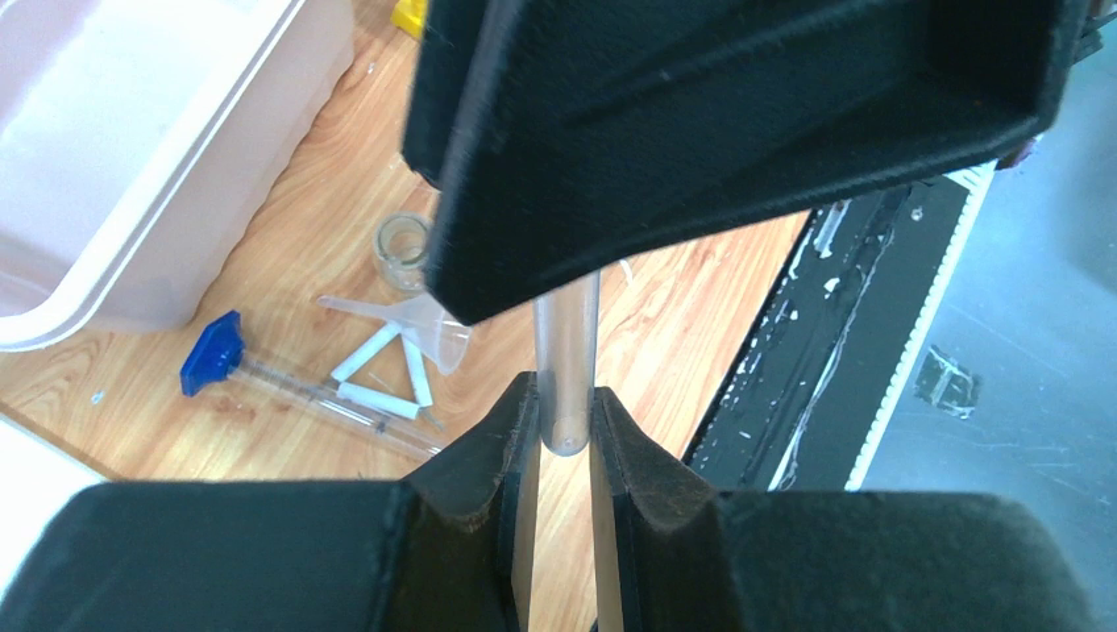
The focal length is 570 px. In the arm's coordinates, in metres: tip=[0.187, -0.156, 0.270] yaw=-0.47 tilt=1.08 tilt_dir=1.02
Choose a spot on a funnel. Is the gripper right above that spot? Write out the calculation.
Funnel: pixel (432, 329)
Where the gripper would land: (565, 392)
Gap right in the picture ≈ -0.059 m
Gap up in the picture ≈ 0.059 m
Picture right, in the arm's axes = (cos(yaw), sin(yaw)) = (cos(-0.47), sin(-0.47)) = (0.892, -0.453)
Picture up, in the arm's axes = (-sin(yaw), cos(yaw)) = (0.453, 0.892)
Move = gap right × picture right + gap up × picture up = -0.059 × (0.892, -0.453) + 0.059 × (0.453, 0.892) = (-0.026, 0.079) m
Target = tip + move = (0.187, -0.156) + (-0.026, 0.079) = (0.161, -0.077) m
Distance to move = √((-0.026)² + 0.079²) = 0.083 m
Lined up (within 0.02 m)? 0.083 ≥ 0.02, so no
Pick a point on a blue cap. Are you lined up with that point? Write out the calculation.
Blue cap: pixel (211, 362)
Where the gripper would land: (565, 392)
Gap right in the picture ≈ -0.186 m
Gap up in the picture ≈ 0.029 m
Picture right, in the arm's axes = (cos(yaw), sin(yaw)) = (cos(-0.47), sin(-0.47)) = (0.892, -0.453)
Picture up, in the arm's axes = (-sin(yaw), cos(yaw)) = (0.453, 0.892)
Move = gap right × picture right + gap up × picture up = -0.186 × (0.892, -0.453) + 0.029 × (0.453, 0.892) = (-0.153, 0.110) m
Target = tip + move = (0.187, -0.156) + (-0.153, 0.110) = (0.034, -0.046) m
Distance to move = √((-0.153)² + 0.110²) = 0.188 m
Lined up (within 0.02 m)? 0.188 ≥ 0.02, so no
